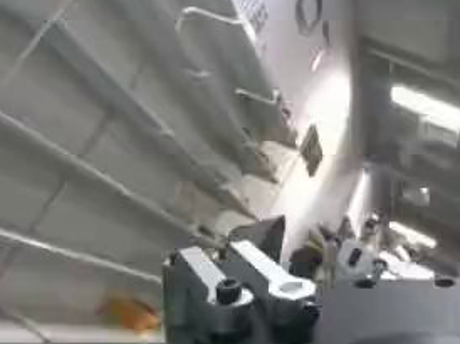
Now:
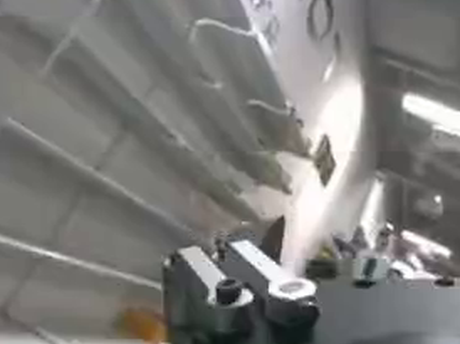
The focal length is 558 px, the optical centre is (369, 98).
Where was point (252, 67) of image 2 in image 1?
[239, 56]
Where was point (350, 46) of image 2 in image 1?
[338, 36]
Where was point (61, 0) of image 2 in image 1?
out of view
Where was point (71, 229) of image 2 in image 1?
[53, 216]
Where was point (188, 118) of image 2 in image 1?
[174, 106]
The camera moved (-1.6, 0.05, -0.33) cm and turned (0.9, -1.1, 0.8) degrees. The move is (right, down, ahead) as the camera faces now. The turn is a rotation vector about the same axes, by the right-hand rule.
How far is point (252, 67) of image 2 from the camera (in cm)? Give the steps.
Match in image 1: (239, 56)
Lens distortion: small
With the camera's turn undone = (239, 56) rotated by (-0.9, 1.1, -0.8) degrees = (250, 67)
Parallax in x = 250 − 252 = -2 px, too small to triangulate
Depth by eye ≈ 316.5 cm
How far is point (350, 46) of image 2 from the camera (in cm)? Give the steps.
Match in image 1: (338, 36)
Lens distortion: small
With the camera's turn undone = (338, 36) rotated by (-0.9, 1.1, -0.8) degrees = (348, 45)
Parallax in x = 348 − 350 = -2 px, too small to triangulate
Depth by eye ≈ 539.7 cm
